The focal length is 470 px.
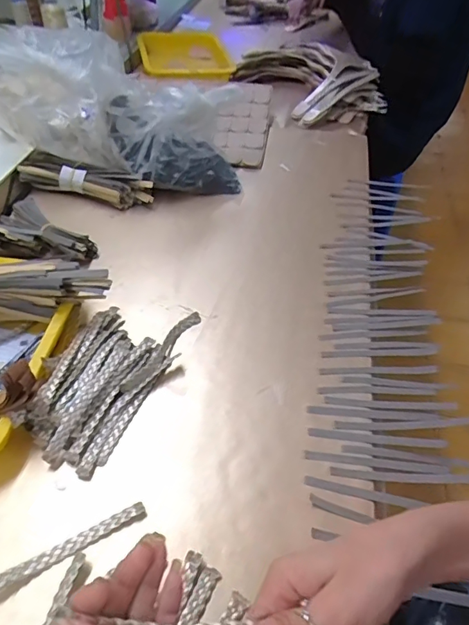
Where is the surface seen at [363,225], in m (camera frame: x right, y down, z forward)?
(0.193, -0.130, 0.696)

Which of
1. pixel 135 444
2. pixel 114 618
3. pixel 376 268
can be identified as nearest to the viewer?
pixel 114 618

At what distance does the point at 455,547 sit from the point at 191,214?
545 millimetres

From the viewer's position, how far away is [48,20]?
3.203 feet

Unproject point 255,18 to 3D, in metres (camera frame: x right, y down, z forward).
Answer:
(0.062, -0.866, 1.374)

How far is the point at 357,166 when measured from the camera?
2.642ft

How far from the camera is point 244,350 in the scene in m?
0.529

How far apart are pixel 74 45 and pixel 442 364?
1.276m

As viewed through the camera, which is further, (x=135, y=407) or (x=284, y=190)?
(x=284, y=190)

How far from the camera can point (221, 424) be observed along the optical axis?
1.532 ft

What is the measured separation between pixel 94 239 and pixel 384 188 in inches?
18.21

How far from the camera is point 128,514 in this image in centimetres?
39.9

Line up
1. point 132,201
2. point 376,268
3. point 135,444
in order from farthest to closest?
point 132,201, point 376,268, point 135,444

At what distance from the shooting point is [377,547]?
270 millimetres

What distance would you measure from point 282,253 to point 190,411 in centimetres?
28.1

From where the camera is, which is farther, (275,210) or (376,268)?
(275,210)

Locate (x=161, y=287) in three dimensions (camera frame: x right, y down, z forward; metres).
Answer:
(-0.092, -0.032, 0.590)

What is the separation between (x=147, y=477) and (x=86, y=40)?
1.977 feet

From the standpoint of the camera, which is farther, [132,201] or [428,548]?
[132,201]

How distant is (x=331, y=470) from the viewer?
437 millimetres

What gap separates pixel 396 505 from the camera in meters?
0.414

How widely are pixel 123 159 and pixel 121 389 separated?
382 millimetres

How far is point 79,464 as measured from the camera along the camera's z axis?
42.9cm
